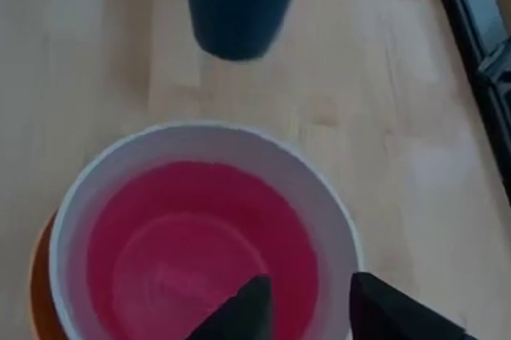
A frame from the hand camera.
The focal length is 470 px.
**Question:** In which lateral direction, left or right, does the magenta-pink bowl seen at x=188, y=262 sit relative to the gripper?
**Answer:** Left

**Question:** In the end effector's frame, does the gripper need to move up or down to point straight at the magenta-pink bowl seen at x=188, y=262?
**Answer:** Down

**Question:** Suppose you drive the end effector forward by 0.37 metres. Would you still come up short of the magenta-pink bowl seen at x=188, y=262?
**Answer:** No

